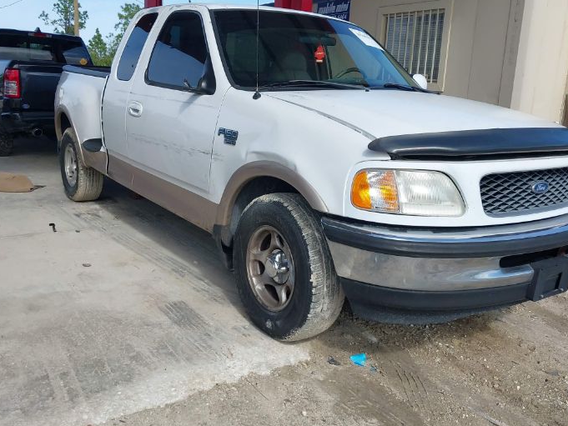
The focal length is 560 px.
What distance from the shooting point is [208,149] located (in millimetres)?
3590

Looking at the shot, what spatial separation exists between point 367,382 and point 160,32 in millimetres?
3103

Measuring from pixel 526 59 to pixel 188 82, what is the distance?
22.3 feet

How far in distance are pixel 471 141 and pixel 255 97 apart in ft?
4.20

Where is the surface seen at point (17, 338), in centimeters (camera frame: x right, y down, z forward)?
(-152, 72, 320)

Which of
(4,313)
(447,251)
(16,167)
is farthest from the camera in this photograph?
(16,167)

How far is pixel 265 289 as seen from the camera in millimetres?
3348

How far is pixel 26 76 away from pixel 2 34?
6.72ft

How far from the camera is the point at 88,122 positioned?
5419mm

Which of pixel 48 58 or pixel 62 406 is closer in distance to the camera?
pixel 62 406

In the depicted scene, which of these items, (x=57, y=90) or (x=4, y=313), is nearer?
(x=4, y=313)

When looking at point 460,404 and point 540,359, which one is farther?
point 540,359

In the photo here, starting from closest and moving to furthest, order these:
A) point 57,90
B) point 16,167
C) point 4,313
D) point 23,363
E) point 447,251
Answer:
1. point 447,251
2. point 23,363
3. point 4,313
4. point 57,90
5. point 16,167

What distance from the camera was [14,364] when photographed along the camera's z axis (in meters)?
2.93

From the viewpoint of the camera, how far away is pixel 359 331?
3540 millimetres

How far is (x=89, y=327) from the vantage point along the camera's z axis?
3376mm

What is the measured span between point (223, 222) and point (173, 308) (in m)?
0.70

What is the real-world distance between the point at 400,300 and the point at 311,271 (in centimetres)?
48

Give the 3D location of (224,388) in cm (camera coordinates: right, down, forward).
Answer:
(-30, 88, 282)

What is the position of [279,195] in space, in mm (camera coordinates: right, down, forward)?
(-23, -96, 3073)

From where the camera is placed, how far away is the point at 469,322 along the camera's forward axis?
3.74m

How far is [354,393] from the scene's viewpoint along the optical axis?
2870 millimetres

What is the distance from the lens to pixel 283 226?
2955 mm
